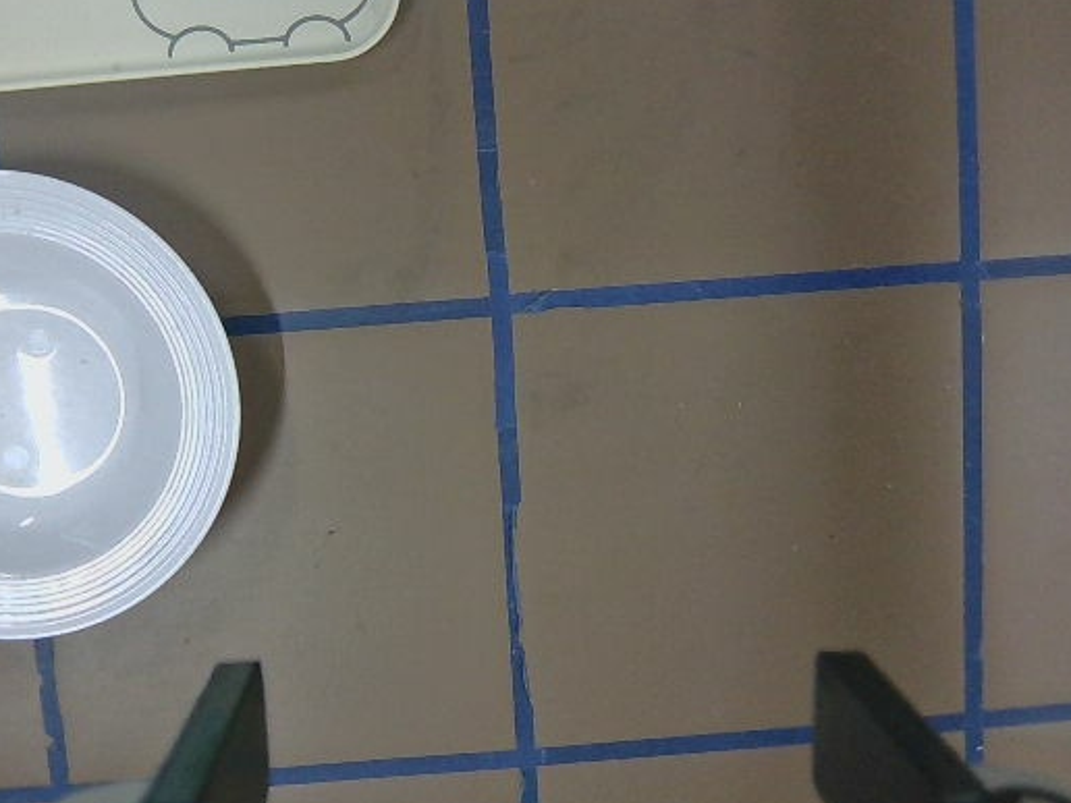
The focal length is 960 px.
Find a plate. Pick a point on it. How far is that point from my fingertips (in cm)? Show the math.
Where the fingertips would meet: pixel (536, 690), depth ≈ 16.0 cm
Plate: pixel (17, 424), depth ≈ 47.7 cm
Forward = object depth − fingertip depth = 47.7 − 16.0 = 31.7 cm
Right of the fingertips ≈ -23.7 cm
Down from the fingertips ≈ -1.3 cm
Total distance = √(forward² + right² + down²) = √(31.7² + (-23.7)² + (-1.3)²) = 39.6 cm
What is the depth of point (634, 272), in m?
0.48
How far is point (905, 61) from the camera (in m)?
0.47
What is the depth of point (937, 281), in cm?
48.6
